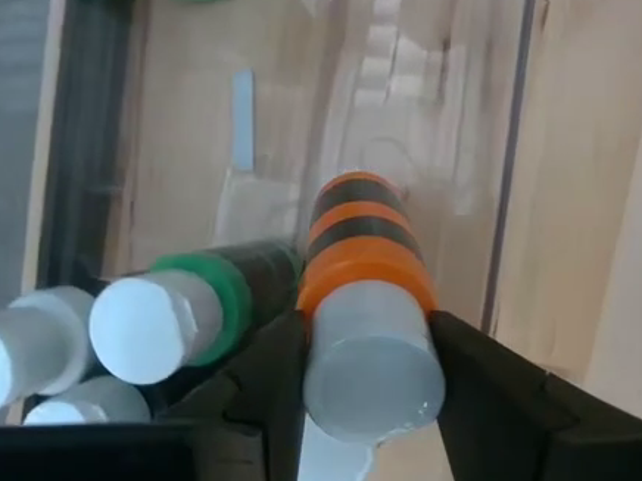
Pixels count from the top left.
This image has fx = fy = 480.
Q1. what depth is the point at x=628, y=312 at
In mm, please.
A1. Roughly 184 mm

Q2. Distance, the point at x=153, y=93 to the point at x=357, y=181 in mm?
A2. Roughly 128 mm

Q3. Report the depth value at the point at x=357, y=181. In mm, please.
A3. Roughly 151 mm

Q4. Tell me if the point at x=479, y=297 is farther away than the point at x=326, y=302. Return a boolean.
A4. True

